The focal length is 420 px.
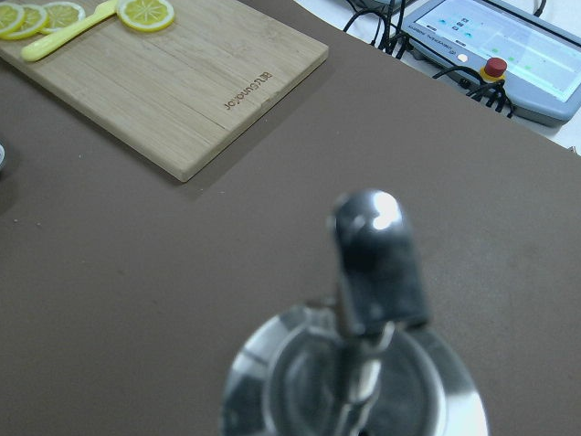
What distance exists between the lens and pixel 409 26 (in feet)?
2.205

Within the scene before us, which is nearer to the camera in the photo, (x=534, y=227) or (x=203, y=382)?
(x=203, y=382)

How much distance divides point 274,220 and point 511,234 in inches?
8.45

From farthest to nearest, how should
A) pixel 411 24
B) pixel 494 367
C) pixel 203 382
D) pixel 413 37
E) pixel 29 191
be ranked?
pixel 411 24, pixel 413 37, pixel 29 191, pixel 494 367, pixel 203 382

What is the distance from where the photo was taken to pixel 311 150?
41.7 centimetres

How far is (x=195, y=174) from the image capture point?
38.9cm

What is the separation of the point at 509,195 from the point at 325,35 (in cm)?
28.6

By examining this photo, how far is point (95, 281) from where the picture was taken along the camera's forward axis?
0.326 metres

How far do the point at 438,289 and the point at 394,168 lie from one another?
127 mm

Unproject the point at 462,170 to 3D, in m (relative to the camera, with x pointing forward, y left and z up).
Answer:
(0.419, -0.171, 0.047)

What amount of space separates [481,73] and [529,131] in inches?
7.58

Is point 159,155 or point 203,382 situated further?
point 159,155

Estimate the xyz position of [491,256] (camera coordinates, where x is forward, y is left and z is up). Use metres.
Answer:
(0.368, -0.175, -0.033)

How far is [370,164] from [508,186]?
0.137 m

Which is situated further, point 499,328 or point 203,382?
point 499,328

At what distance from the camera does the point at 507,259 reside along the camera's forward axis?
0.367 meters

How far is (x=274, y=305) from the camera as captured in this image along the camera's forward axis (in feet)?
1.076

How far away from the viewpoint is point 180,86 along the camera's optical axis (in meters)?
0.427

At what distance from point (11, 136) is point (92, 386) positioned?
254 mm

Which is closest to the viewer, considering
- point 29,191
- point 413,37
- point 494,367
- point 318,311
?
point 318,311

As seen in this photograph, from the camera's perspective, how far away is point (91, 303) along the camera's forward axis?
1.040 ft

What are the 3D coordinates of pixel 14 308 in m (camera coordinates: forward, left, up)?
(0.310, 0.203, -0.066)

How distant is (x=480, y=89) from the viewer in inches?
20.58
